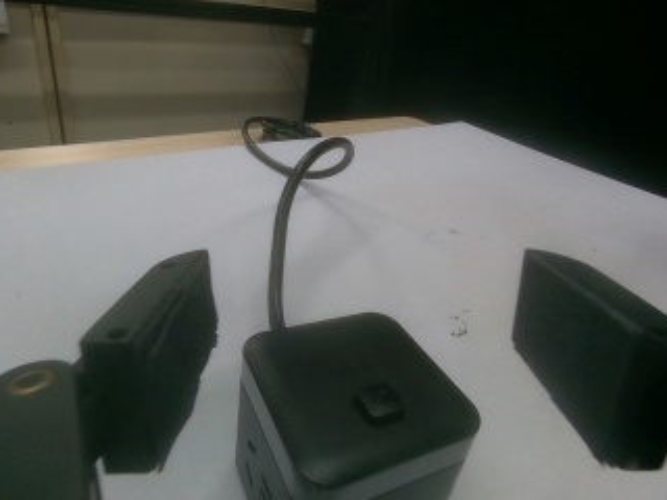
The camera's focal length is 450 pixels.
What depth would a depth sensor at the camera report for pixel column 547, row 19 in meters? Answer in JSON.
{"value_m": 0.853}

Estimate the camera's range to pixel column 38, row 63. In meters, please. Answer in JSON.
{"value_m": 1.232}

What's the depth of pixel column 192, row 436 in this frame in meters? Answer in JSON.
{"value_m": 0.182}

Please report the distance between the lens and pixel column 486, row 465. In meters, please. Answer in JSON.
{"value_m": 0.193}

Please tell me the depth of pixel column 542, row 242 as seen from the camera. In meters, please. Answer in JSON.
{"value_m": 0.388}

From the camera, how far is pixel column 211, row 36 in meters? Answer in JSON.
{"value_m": 1.529}

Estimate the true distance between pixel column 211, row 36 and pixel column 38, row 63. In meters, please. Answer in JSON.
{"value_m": 0.545}

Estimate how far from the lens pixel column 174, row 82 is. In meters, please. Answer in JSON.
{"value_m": 1.513}

